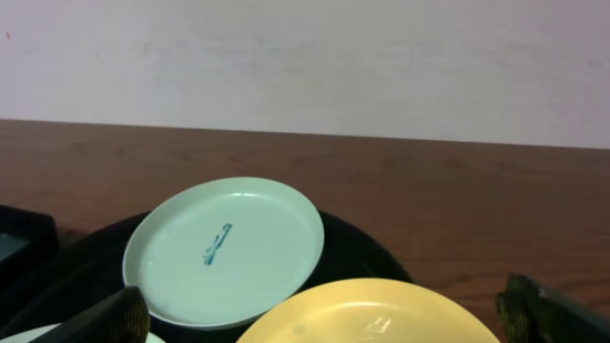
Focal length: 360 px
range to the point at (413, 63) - 55 cm
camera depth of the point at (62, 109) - 71 cm
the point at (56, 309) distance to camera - 30 cm
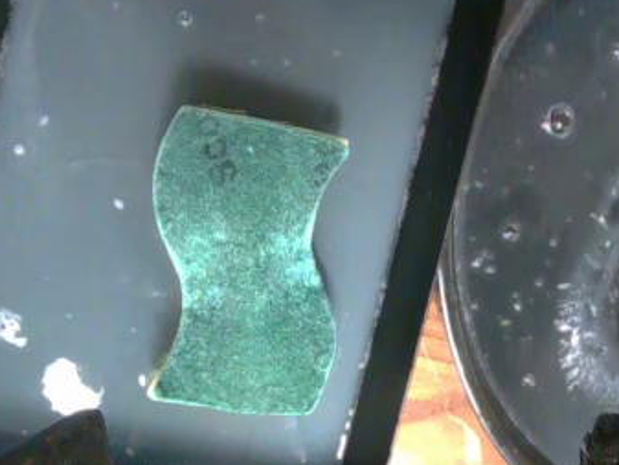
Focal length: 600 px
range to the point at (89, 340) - 25 cm
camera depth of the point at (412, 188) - 27 cm
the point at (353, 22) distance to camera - 25 cm
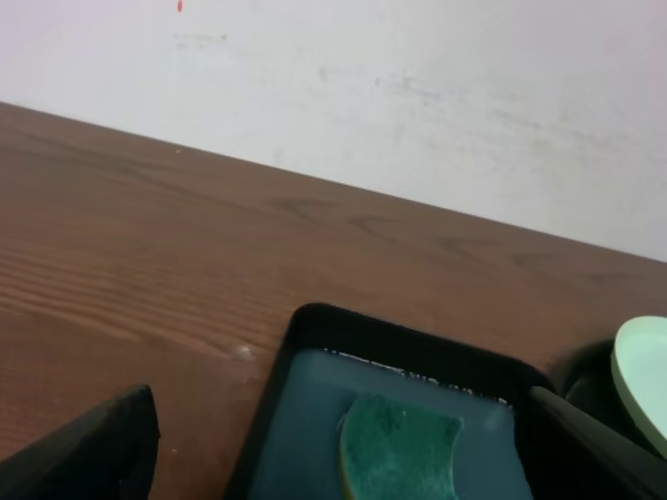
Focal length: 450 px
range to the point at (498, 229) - 61 cm
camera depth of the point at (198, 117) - 55 cm
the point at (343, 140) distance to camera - 57 cm
